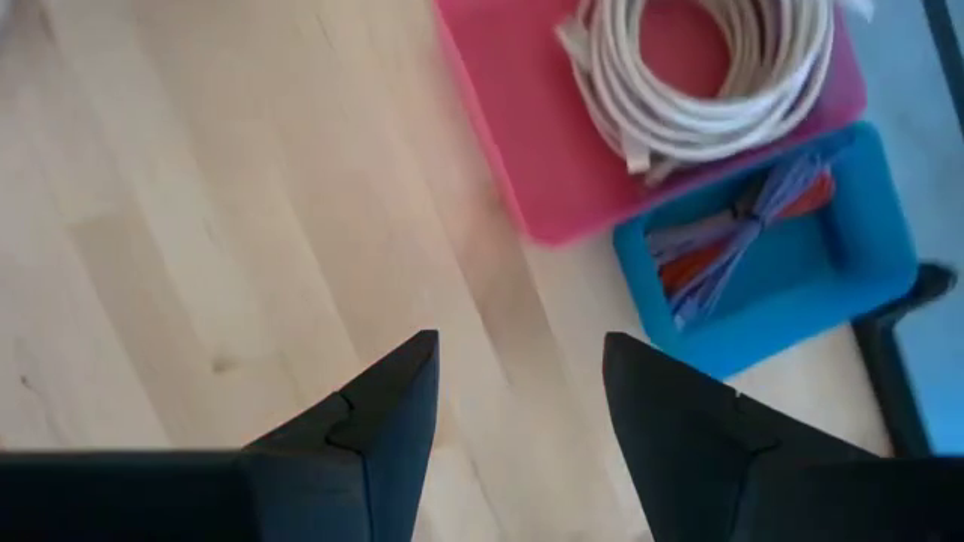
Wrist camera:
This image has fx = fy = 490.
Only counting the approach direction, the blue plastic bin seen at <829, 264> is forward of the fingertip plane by 27.8 centimetres.
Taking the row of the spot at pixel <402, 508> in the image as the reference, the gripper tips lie above it.
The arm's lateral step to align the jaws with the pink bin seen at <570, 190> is 5.8 centimetres to the right.
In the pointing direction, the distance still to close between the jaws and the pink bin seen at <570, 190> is 27.1 centimetres.
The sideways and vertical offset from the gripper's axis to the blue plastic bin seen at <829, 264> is 27.6 centimetres to the right and 8.1 centimetres down.
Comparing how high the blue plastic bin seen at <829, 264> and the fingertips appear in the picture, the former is higher.
